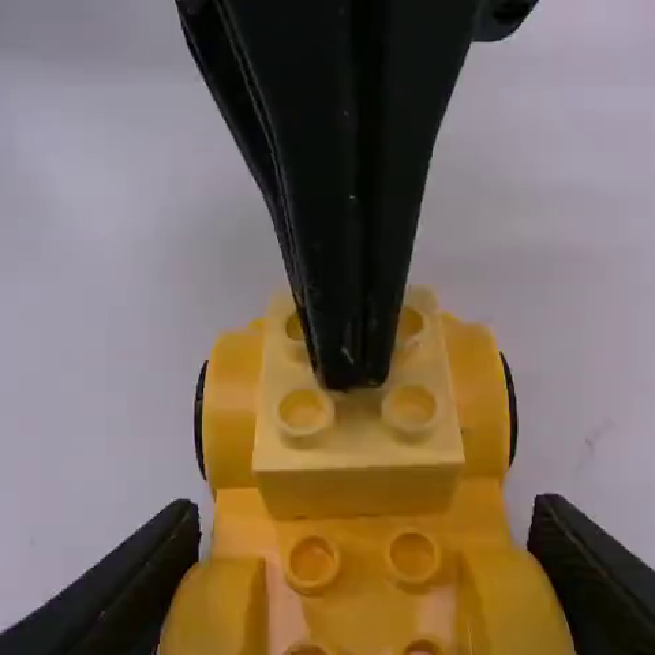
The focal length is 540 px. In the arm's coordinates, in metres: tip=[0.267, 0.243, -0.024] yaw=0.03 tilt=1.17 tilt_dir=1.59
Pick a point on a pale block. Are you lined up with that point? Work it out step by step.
Pale block: pixel (359, 449)
Spot straight below the gripper: (372, 529)
Error right in the picture ≈ -0.002 m
Error up in the picture ≈ 0.003 m
Picture right, in the arm's axes = (cos(yaw), sin(yaw)) = (cos(0.03), sin(0.03)) = (1.000, 0.030)
Picture up, in the arm's axes = (-sin(yaw), cos(yaw)) = (-0.030, 1.000)
Move = error right × picture right + error up × picture up = -0.002 × (1.000, 0.030) + 0.003 × (-0.030, 1.000) = (-0.002, 0.003) m
Goal = tip + move = (0.267, 0.243) + (-0.002, 0.003) = (0.265, 0.246) m
Distance to move = √((-0.002)² + 0.003²) = 0.004 m
Lined up (within 0.02 m)? 0.004 < 0.02, so yes
